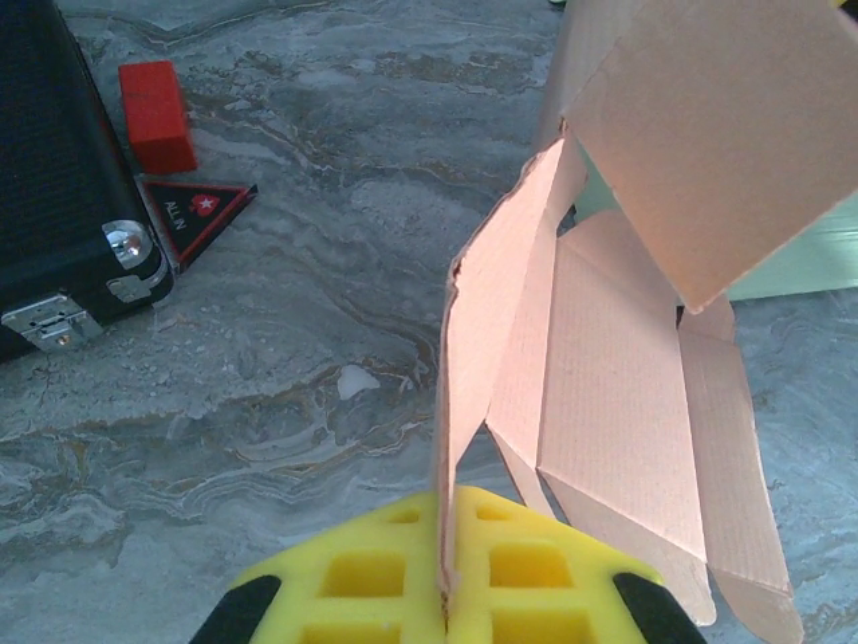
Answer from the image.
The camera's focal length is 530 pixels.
A grasp on the small red block requires a jaw opening of about 3cm.
Lengthwise, the small red block comes in at around 7cm.
The distance from the camera to the small red block is 29cm.
